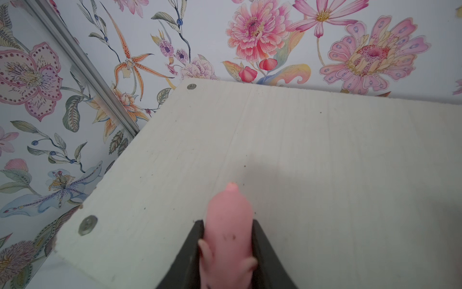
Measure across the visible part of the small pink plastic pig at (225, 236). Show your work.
True size ~ 2.3 cm
Opposite edges: (203, 237), (251, 235)
Size in pixels = sqrt((251 - 203)**2 + (237 - 235)**2) = 48 px
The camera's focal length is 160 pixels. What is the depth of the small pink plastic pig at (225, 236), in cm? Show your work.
Distance from the camera = focal length * true size / size in pixels = 160 * 2.3 / 48 = 7.7 cm
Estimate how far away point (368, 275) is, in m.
0.082
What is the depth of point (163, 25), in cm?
35.9
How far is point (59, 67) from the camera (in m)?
0.445
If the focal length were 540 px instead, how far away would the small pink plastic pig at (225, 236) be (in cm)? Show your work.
Distance from the camera = focal length * true size / size in pixels = 540 * 2.3 / 48 = 25.9 cm
